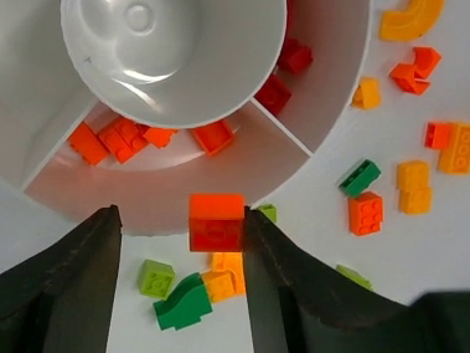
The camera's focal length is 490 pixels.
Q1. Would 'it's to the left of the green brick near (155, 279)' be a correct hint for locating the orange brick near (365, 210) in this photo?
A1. No.

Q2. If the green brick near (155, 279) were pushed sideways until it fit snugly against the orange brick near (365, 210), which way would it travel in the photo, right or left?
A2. Right.

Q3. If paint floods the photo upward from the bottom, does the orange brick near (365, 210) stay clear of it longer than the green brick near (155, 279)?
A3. Yes.

